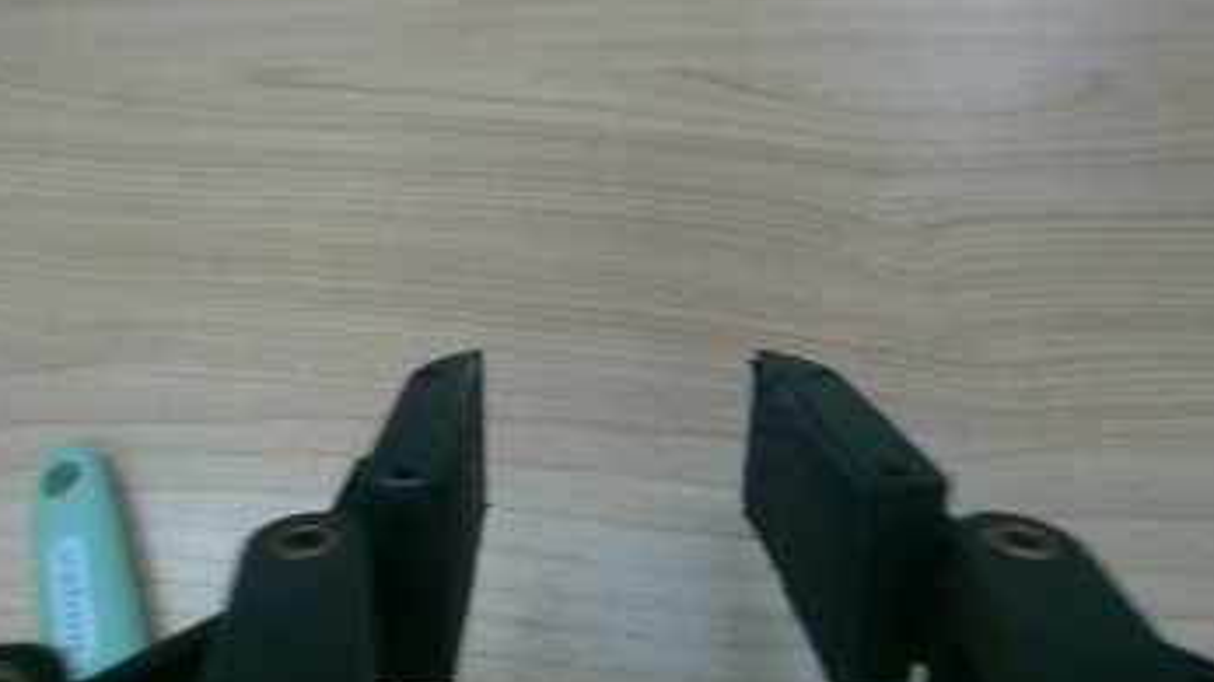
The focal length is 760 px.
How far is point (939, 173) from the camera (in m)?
0.166
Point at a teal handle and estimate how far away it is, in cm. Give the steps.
Position in the image: (89, 603)
Edges: (35, 570), (127, 550)
Size in the image = √((127 - 35)² + (570 - 550)²) = 94 px
Physical size ≈ 1.6 cm
Depth = focal length · physical size / size in the image = 760 · 1.6 / 94 = 12.9 cm
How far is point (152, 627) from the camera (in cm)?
13.9
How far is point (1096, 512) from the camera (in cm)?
12.9
